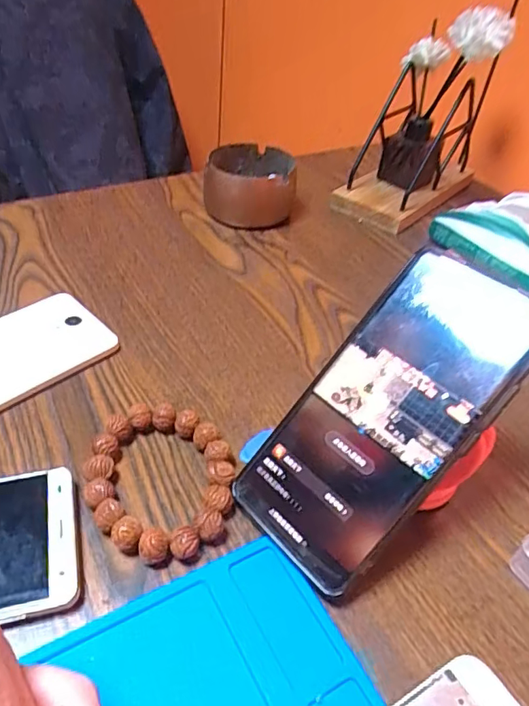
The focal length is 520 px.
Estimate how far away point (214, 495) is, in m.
0.270
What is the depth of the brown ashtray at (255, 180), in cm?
51.0
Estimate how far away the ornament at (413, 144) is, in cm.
50.0
